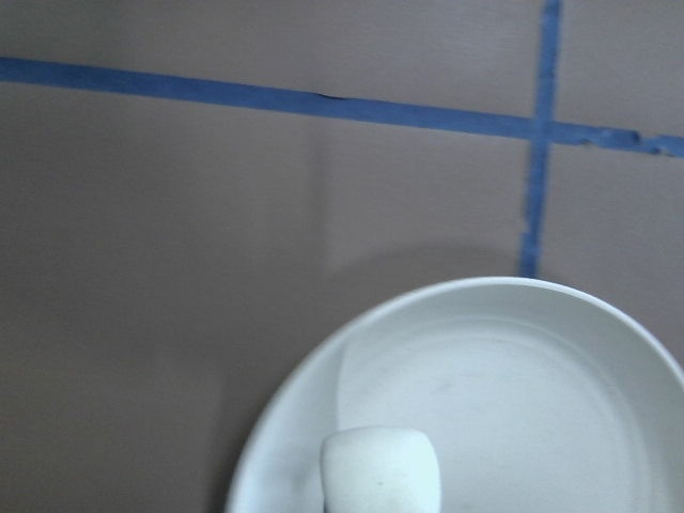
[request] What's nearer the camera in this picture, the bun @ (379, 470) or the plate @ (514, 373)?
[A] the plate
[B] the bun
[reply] [B]
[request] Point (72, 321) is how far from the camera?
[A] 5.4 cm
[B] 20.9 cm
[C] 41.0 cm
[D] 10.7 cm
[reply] [B]
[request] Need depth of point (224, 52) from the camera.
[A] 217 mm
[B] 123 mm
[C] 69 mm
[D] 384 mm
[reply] [A]
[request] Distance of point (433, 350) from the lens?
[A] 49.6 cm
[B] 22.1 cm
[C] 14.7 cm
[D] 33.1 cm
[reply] [B]
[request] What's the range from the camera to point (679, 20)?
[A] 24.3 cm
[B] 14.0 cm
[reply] [A]
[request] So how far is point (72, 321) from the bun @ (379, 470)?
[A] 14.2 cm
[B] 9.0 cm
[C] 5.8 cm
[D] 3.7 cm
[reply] [A]
